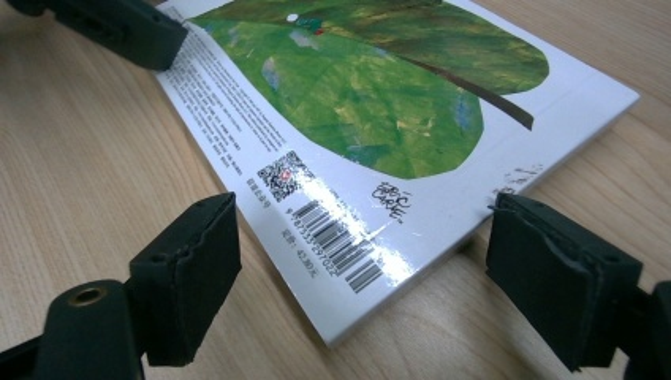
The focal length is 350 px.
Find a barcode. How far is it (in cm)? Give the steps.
Pixel: (344, 249)
Edges: (297, 209), (376, 278)
Apparent span = sqrt((376 - 297)**2 + (278 - 209)**2) = 105 px
Real span ~ 2.9 cm
Depth = focal length * real span / apparent span = 350 * 2.9 / 105 = 9.7 cm
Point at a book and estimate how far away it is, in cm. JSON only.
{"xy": [374, 111], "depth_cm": 11.1}
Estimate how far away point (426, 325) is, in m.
0.103
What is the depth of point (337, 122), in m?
0.111
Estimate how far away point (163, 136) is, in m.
0.146
